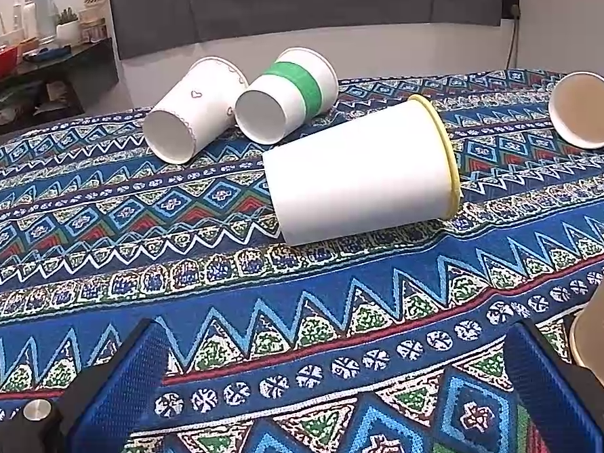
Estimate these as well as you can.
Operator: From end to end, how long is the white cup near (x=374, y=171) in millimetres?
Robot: 91
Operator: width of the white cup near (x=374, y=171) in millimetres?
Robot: 58
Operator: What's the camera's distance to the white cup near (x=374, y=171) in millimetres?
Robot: 199
